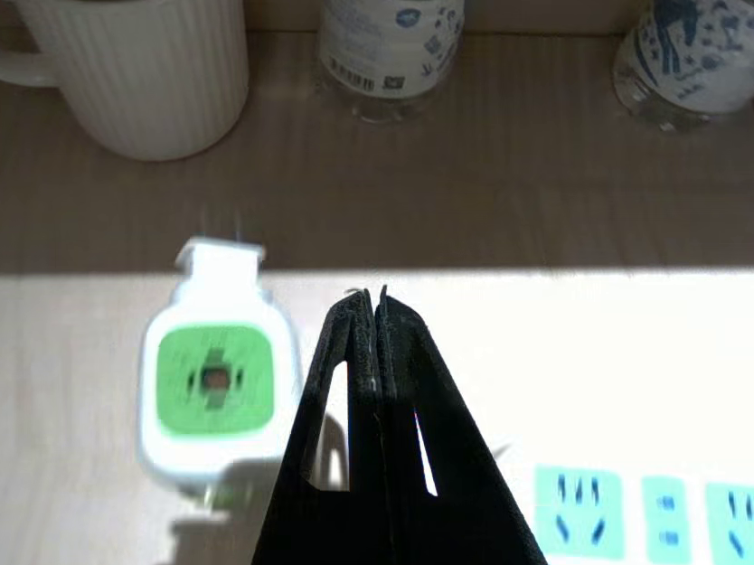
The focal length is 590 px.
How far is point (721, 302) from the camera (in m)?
0.276
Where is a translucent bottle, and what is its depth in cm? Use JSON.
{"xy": [390, 39], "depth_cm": 24.7}
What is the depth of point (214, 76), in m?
0.255
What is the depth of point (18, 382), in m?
0.254
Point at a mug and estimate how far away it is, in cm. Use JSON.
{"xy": [141, 60], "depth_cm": 22.9}
